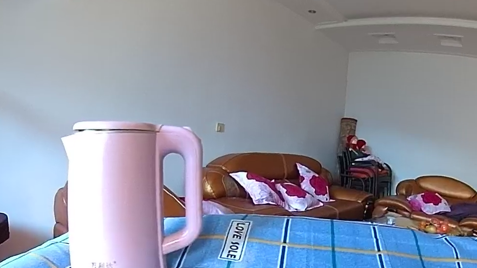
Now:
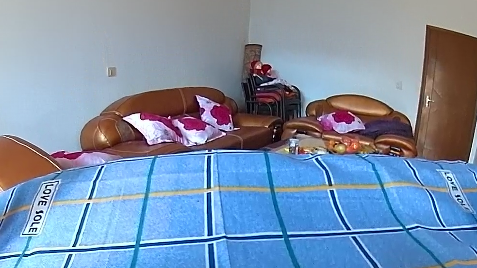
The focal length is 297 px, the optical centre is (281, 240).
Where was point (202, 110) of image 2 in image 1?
[301, 178]
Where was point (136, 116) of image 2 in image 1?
[243, 174]
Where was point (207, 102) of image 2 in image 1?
[306, 171]
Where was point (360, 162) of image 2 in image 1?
[474, 243]
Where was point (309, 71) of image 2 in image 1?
[399, 149]
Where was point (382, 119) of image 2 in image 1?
[466, 202]
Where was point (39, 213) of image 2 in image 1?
[235, 244]
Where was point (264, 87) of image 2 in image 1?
[359, 162]
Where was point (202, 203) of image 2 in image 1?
[376, 261]
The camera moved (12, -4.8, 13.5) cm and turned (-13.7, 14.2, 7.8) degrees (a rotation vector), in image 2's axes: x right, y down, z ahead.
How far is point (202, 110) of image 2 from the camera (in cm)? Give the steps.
Match in image 1: (301, 178)
Lens distortion: too large to triangulate
Depth by eye ≈ 273.0 cm
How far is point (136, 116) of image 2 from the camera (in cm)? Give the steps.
Match in image 1: (243, 174)
Lens distortion: too large to triangulate
Depth by eye ≈ 197.8 cm
